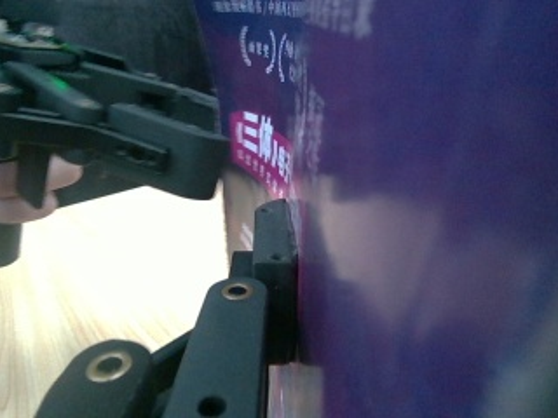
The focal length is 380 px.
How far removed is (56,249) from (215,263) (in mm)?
173

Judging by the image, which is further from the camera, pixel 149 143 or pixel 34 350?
pixel 34 350

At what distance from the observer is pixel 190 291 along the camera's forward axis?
355 millimetres

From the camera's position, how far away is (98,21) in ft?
3.431

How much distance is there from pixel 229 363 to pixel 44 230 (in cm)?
45.7

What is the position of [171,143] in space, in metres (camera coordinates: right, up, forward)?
(-0.035, 0.021, 0.122)

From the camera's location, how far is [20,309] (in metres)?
0.323

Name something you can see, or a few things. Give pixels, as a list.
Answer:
- cover [468,175]

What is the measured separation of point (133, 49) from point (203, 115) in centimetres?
109.8

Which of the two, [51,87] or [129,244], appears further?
[129,244]

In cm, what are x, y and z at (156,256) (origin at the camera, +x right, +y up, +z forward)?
(-13.0, -5.1, 39.8)

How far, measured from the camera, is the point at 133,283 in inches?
14.18

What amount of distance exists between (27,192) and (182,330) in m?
0.204

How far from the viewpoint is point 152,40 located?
1.141 metres

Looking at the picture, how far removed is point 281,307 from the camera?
0.090m

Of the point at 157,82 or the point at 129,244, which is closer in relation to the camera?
the point at 157,82

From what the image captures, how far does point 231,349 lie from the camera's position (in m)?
0.061

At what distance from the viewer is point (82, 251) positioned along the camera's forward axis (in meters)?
0.400
